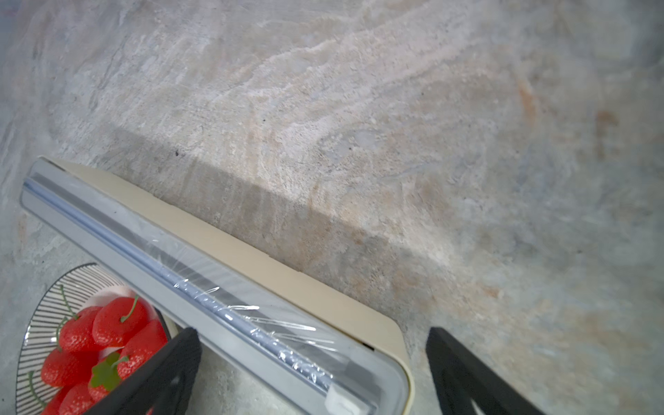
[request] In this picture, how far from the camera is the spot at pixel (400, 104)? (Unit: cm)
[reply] That's 18.8 centimeters.
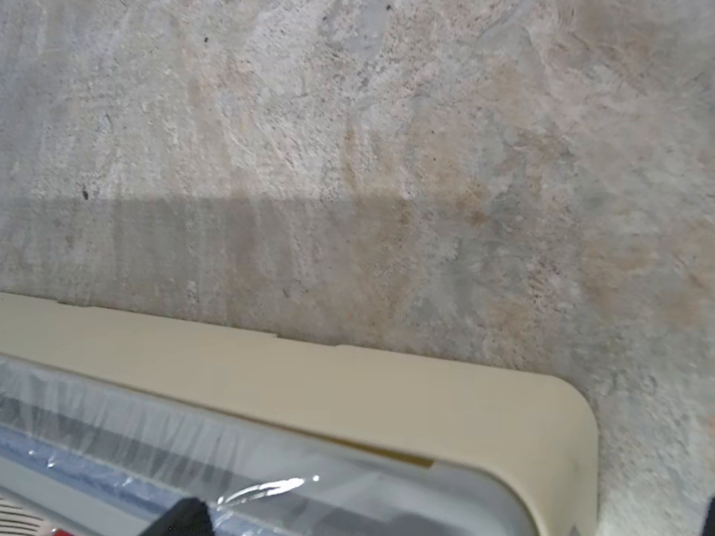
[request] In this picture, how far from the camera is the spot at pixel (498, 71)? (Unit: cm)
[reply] That's 14.6 centimeters.
